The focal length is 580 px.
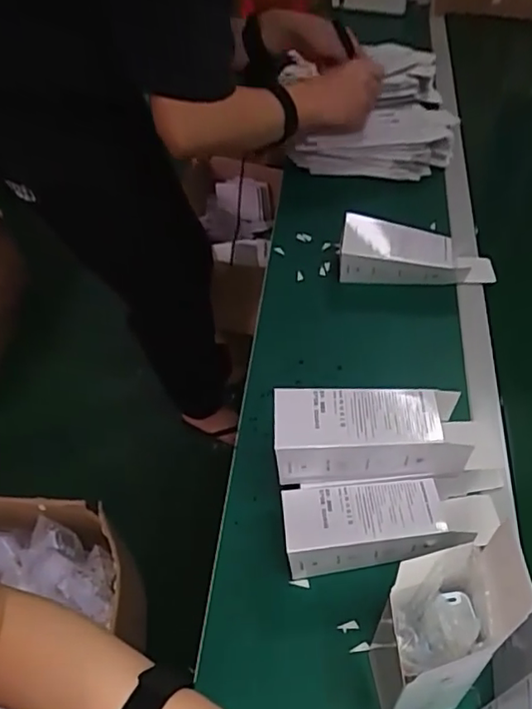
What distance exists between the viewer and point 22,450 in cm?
213.8

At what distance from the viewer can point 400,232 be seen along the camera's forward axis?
916 millimetres

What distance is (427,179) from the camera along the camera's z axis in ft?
3.757

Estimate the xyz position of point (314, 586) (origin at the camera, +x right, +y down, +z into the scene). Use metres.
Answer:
(0.051, 0.252, 0.583)

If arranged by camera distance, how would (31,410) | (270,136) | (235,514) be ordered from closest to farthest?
1. (235,514)
2. (270,136)
3. (31,410)

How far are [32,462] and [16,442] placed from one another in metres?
0.081

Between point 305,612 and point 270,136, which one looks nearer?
point 305,612

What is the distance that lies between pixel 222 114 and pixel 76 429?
4.607 ft

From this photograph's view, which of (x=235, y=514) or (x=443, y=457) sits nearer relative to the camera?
(x=443, y=457)

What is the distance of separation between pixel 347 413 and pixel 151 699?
31.5cm

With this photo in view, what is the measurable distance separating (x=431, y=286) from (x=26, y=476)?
1724 mm

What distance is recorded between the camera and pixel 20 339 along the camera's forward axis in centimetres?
201.0

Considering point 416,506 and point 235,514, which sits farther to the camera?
point 235,514

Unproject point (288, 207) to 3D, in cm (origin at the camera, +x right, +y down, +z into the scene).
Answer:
(5.3, -22.6, 109.2)

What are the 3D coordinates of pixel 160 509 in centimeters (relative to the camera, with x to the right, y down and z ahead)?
(-36.7, 58.3, 211.6)

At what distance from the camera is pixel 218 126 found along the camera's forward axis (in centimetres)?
97.7

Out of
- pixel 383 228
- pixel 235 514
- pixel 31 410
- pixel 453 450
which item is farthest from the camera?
pixel 31 410

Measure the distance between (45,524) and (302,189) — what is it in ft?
2.523

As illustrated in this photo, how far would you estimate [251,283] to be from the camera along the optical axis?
159.9 cm

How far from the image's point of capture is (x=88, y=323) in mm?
1873

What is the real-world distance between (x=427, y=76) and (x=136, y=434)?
1358mm

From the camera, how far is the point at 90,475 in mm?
2144

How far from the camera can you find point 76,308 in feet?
6.159
